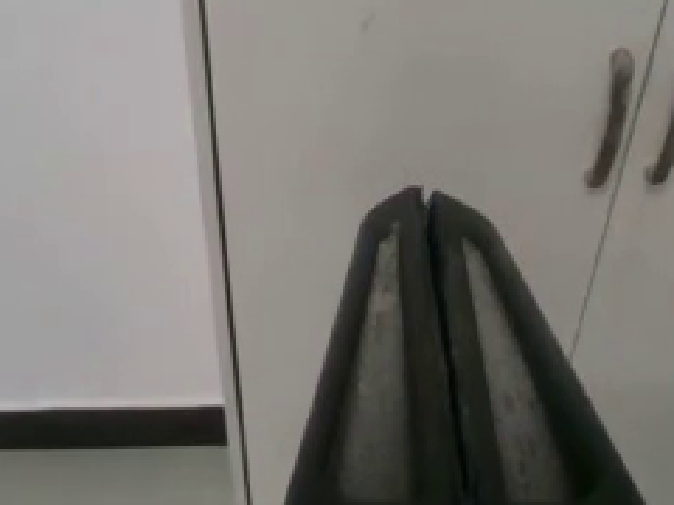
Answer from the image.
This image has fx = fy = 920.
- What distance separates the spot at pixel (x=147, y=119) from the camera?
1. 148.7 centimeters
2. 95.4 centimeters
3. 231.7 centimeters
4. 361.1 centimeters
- 2
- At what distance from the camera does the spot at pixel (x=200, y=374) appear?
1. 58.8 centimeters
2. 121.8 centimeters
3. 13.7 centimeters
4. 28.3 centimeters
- 2
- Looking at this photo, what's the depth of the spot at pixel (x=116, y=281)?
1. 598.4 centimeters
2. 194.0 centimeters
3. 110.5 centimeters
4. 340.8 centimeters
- 3
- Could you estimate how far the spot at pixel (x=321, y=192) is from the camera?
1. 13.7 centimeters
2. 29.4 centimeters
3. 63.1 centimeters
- 3
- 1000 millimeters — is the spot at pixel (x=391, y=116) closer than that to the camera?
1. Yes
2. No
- 1
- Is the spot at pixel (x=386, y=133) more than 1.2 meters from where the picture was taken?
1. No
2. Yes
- 1
